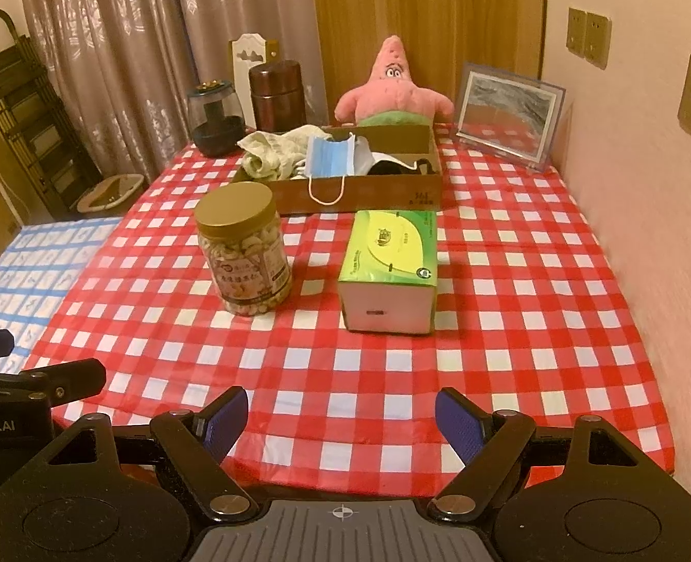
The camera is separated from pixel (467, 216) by 56.7 centimetres.
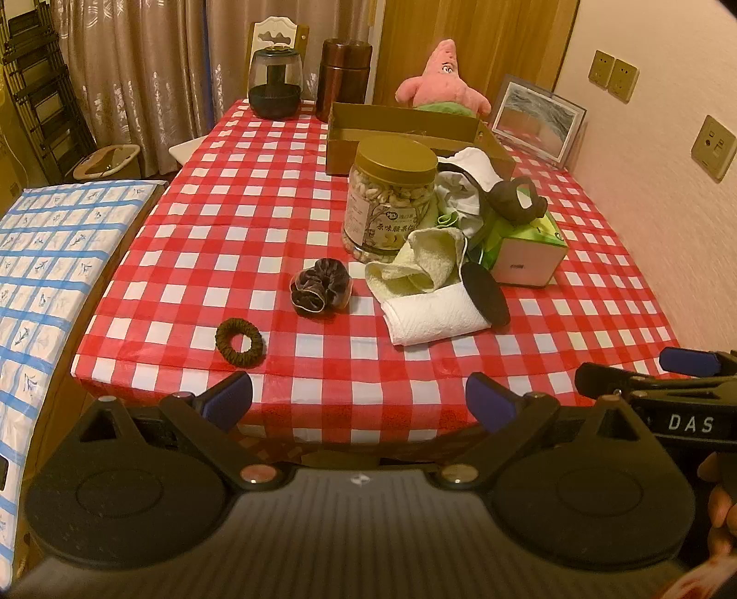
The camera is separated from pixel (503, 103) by 69.3 centimetres.
